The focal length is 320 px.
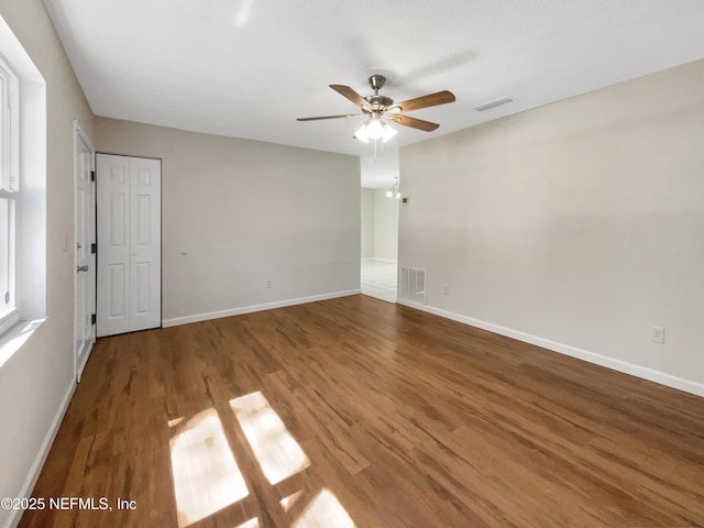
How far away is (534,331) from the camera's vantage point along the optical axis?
3.50 m

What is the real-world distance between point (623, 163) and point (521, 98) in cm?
108

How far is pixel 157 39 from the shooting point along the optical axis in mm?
2131

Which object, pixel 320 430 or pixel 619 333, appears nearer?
pixel 320 430

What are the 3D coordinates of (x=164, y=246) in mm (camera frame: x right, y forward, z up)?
(-2360, 3965, 215)

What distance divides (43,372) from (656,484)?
3.32 m

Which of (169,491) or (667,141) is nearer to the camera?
(169,491)

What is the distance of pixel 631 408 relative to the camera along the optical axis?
7.52ft

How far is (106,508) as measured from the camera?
1.44 m

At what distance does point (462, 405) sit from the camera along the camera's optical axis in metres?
2.31

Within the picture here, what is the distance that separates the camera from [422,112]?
347cm

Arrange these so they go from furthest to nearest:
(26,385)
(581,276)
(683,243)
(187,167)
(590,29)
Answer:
(187,167), (581,276), (683,243), (590,29), (26,385)

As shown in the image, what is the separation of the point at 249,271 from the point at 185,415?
2688mm

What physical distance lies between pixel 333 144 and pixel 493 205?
248cm

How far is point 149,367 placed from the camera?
2877mm

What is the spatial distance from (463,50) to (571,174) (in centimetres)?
174

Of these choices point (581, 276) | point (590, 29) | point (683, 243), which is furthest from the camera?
point (581, 276)

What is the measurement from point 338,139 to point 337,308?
8.23ft

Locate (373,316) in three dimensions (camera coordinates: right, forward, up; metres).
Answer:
(0.31, 4.52, -0.75)

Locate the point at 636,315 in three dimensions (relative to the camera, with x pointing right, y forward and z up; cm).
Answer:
(249, 276, -45)

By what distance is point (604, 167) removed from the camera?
2896mm

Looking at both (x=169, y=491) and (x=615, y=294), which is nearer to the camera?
(x=169, y=491)

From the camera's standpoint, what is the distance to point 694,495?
5.06ft
